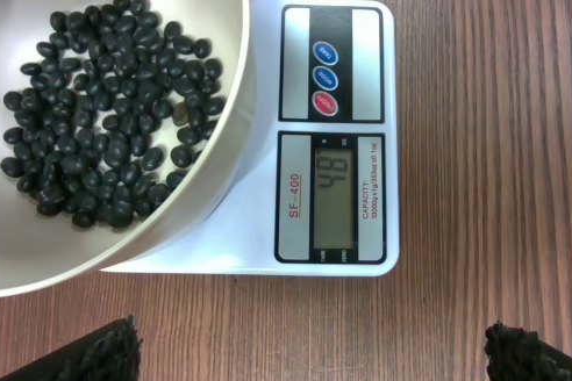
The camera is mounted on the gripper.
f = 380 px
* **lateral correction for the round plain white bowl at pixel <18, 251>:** left
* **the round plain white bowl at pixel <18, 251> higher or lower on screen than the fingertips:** higher
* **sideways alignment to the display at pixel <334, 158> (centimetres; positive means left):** -0.6
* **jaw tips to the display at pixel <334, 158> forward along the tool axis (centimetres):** 11.7
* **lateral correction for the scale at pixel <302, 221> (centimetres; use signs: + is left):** 1.0
